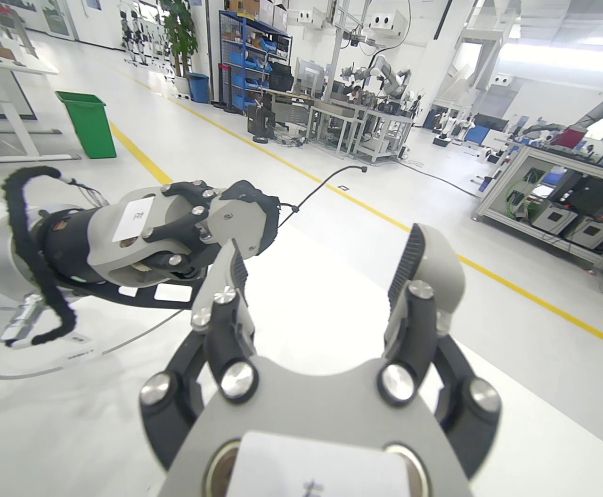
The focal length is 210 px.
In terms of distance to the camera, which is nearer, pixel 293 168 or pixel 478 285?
pixel 478 285

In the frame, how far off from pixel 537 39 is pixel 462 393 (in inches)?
314.55

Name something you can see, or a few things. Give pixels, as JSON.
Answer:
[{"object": "black sleeved cable", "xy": [19, 244]}, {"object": "zip tie", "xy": [324, 183]}]

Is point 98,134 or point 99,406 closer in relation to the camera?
point 99,406

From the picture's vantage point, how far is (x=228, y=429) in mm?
51

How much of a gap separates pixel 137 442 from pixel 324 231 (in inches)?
63.99

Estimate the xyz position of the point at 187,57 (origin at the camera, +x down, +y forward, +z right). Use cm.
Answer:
(-354.5, 424.4, -266.7)

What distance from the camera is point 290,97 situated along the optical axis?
3.630m

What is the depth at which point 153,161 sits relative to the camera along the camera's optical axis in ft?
6.896

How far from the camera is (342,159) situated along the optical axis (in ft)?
11.856

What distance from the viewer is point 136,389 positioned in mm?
239

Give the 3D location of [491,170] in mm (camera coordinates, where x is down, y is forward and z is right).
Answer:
(-1433, 4822, 3941)

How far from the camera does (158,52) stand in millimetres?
4807

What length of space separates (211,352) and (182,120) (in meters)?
4.345

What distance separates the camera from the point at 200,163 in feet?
7.606

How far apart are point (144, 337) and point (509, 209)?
3.342 meters

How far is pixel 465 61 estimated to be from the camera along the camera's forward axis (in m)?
5.223

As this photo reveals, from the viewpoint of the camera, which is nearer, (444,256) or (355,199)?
(444,256)
